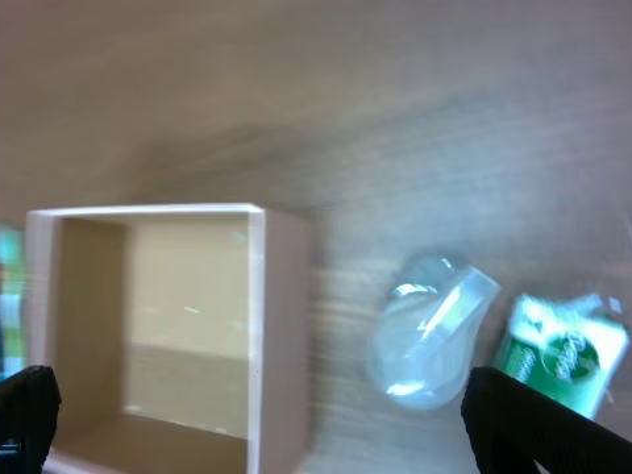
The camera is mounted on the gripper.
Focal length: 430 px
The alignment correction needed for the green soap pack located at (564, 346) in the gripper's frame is 7.0 in right and 3.5 in down.
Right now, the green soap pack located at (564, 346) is 9.3 in from the gripper tips.
